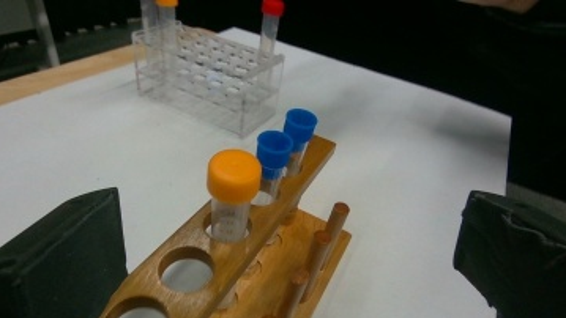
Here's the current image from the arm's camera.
> Please tell me the depth of the chunky orange screw cap @ (235,167) as seen from the camera. Give it in millimeters.
129 millimeters.
> I'm curious how wide the chunky orange screw cap @ (235,167) is. Give it in millimeters.
19 millimeters.
